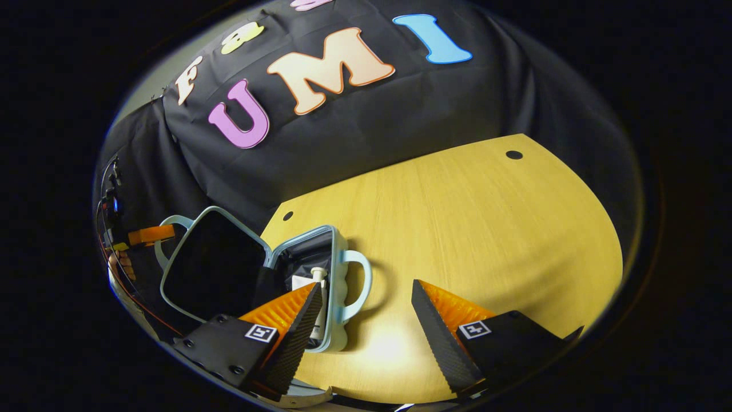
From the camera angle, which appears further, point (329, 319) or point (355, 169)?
point (355, 169)

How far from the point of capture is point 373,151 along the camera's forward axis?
63.7 cm

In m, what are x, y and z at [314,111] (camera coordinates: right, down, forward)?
(-0.179, -0.398, 0.538)

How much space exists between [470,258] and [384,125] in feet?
1.724

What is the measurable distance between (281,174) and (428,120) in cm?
64.3

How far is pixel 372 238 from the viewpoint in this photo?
441mm

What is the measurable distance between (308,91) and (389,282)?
69.0 centimetres

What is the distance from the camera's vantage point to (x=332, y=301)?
273 millimetres

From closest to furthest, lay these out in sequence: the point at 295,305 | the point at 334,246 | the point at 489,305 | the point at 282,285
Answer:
the point at 295,305, the point at 489,305, the point at 334,246, the point at 282,285

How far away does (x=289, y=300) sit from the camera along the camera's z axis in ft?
0.364

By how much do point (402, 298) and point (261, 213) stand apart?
0.921 metres

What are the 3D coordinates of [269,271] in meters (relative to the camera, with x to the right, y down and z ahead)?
(-0.249, 0.177, 0.409)

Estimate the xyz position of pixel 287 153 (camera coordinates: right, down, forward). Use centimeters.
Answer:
(-31.4, -26.7, 65.9)

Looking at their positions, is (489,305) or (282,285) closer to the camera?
(489,305)

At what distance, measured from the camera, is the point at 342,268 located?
35.0cm

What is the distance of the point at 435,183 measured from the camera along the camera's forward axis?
487 mm

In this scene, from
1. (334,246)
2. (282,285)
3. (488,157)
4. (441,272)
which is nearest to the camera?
(441,272)

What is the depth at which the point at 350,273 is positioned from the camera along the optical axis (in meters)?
0.387

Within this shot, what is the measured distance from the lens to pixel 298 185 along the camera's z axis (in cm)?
77.5

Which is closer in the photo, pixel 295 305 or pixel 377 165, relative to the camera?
pixel 295 305

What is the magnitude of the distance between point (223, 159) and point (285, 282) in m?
0.744

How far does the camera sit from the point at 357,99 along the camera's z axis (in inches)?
19.80

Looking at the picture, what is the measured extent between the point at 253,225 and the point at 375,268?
935 millimetres
